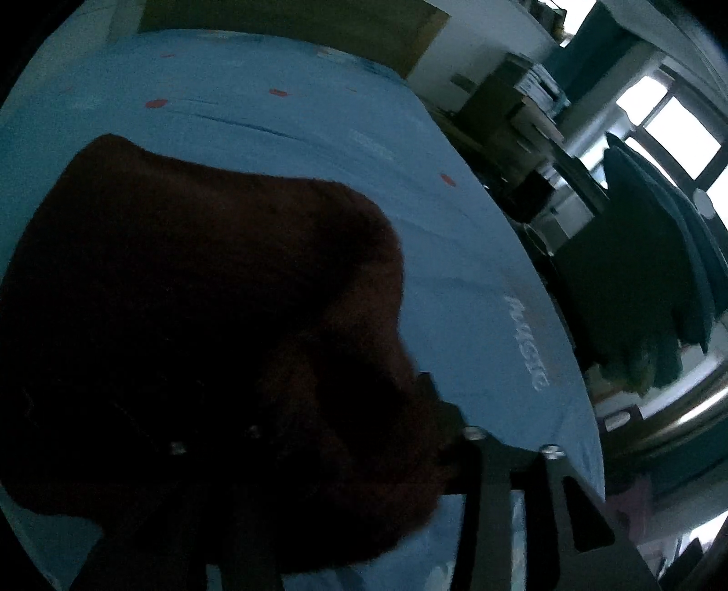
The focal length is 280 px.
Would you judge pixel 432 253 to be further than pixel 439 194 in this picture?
No

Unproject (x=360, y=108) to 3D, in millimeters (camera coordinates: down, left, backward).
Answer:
(-431, 13, -502)

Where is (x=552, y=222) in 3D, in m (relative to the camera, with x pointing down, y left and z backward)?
(-0.540, -1.205, -1.457)

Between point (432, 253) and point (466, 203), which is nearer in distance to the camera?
point (432, 253)

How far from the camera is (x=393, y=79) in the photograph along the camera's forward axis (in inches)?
39.21

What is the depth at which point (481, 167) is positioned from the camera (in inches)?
54.03

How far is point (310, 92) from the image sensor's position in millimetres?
450

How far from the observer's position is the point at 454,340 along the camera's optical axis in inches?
9.89

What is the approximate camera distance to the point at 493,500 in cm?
4.8

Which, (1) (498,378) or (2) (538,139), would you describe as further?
(2) (538,139)

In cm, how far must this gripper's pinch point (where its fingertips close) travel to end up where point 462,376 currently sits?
13.6

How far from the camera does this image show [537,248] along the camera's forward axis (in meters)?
1.124

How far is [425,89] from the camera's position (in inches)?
50.22

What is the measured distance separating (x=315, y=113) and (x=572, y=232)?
1680 mm

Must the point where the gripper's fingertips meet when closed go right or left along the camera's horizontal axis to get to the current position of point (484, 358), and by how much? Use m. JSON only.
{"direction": "right", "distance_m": 0.119}

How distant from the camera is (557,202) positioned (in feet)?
4.631

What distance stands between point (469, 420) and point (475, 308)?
13.1 cm

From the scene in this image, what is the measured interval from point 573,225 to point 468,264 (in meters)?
1.611

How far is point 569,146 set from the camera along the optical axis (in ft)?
4.044

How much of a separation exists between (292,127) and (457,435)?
0.409 meters

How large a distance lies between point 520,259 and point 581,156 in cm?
170.4

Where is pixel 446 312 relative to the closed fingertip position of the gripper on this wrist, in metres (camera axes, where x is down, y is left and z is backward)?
(-0.028, -0.079, -0.136)

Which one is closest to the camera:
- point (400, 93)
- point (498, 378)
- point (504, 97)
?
point (498, 378)

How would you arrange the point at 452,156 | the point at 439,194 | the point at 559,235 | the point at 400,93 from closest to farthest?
the point at 439,194 < the point at 452,156 < the point at 400,93 < the point at 559,235

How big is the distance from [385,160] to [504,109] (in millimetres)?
1362

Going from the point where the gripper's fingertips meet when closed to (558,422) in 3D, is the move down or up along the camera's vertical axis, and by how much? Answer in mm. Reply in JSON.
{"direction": "down", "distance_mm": 114}

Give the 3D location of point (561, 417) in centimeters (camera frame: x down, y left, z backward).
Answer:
(14.7, -25.6, -27.9)
